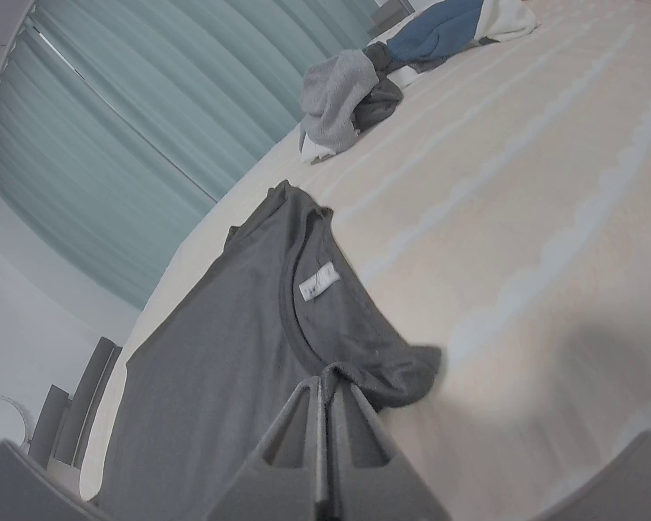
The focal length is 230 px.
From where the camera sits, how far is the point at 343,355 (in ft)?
0.41

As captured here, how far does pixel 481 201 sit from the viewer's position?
12.5cm

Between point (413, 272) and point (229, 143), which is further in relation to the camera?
point (229, 143)

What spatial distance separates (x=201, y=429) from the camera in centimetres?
15.0

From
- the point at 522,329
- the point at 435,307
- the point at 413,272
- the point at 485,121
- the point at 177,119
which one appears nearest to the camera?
the point at 522,329

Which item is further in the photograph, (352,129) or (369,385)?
(352,129)

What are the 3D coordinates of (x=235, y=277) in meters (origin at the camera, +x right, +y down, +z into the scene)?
(-0.121, 0.023, 0.300)

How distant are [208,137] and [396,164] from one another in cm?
152.2

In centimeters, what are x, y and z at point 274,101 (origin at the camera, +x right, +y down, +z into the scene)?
(-31.2, -98.3, 124.5)

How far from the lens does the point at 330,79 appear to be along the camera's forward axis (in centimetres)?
29.9

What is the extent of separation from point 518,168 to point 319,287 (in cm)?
16.1

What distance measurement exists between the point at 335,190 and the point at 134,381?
513 mm

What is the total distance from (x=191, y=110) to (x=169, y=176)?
1.588ft

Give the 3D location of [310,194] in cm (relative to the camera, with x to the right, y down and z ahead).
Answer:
(-2.0, -8.9, 30.8)

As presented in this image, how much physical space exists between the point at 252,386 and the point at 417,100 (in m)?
0.40

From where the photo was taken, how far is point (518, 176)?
0.11 m

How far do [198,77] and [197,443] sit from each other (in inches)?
66.49

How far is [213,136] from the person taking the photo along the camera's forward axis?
128.8 centimetres

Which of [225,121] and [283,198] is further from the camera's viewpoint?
[225,121]

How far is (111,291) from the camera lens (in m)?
1.86

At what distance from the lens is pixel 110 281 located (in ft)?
5.88

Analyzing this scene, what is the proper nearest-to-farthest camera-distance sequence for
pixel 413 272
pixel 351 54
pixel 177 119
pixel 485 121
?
pixel 413 272 → pixel 485 121 → pixel 351 54 → pixel 177 119

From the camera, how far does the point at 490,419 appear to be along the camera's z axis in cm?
6.6
